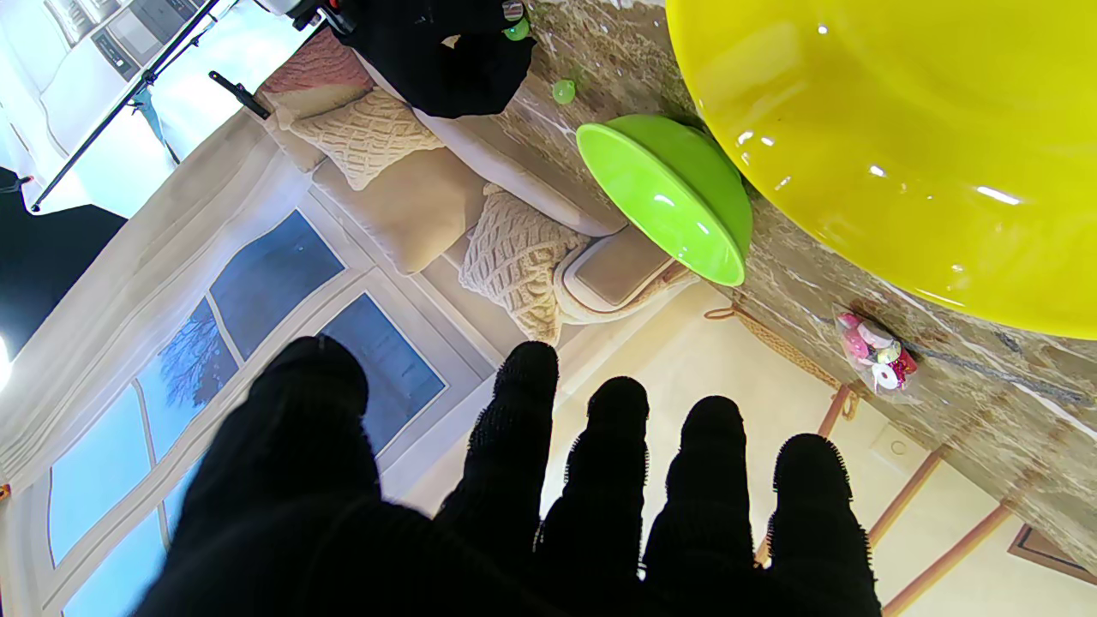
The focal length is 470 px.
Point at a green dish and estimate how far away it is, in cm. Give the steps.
Position in the image: (664, 172)
Edge pixels: (606, 122), (748, 249)
Size in pixels = √((748 - 606)² + (249 - 122)²) = 191 px
Actual size ≈ 11.0 cm
Depth = focal length × actual size / size in pixels = 470 × 11.0 / 191 = 27.1 cm
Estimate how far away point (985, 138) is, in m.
0.135
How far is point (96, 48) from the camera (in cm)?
152.8
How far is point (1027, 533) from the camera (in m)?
0.442
